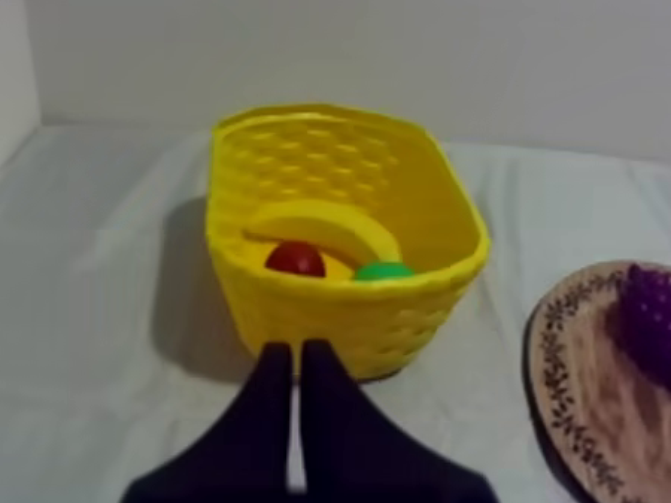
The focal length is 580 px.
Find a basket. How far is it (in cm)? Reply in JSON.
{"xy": [334, 317], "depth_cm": 34.8}
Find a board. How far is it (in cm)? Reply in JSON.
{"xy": [610, 427], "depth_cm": 35.9}
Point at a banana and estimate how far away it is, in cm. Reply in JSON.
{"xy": [322, 224], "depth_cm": 51.5}
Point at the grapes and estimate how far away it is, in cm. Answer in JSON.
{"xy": [662, 324], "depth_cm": 40.0}
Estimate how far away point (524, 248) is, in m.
0.53
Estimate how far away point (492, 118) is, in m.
0.68
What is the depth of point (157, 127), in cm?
72.3
